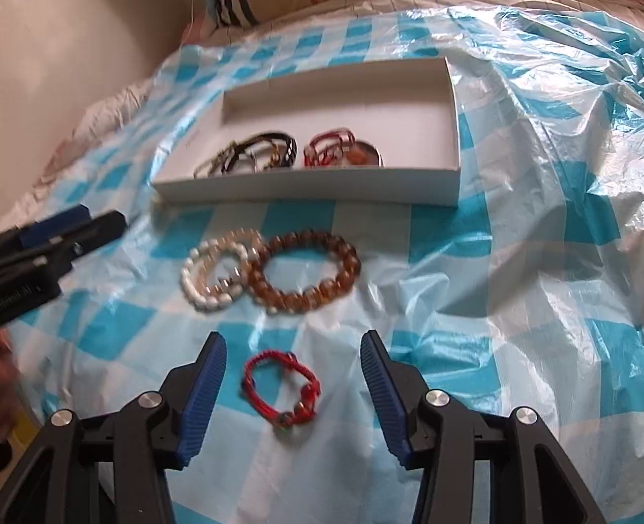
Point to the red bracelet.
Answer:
(283,391)

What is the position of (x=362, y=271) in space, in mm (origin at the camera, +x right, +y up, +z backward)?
(26, -6, -196)

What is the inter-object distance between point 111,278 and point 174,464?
0.23 metres

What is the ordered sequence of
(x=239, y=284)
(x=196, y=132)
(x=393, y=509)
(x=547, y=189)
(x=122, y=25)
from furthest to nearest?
1. (x=122, y=25)
2. (x=196, y=132)
3. (x=239, y=284)
4. (x=547, y=189)
5. (x=393, y=509)

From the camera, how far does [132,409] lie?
0.07 meters

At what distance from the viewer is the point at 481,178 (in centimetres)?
20.1

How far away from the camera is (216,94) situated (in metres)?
0.49

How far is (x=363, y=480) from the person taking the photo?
103 millimetres

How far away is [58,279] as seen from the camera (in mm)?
107

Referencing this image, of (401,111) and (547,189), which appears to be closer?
(547,189)

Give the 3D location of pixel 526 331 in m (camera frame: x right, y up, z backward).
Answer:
(0.107, -0.035, -0.134)

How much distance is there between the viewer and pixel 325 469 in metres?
0.11

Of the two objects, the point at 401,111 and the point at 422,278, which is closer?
the point at 422,278

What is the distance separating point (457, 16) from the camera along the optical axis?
44.7cm

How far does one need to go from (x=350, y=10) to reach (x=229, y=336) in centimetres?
83.0

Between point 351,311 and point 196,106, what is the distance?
47.0 centimetres

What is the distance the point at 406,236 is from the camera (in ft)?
0.67

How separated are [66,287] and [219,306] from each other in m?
0.23
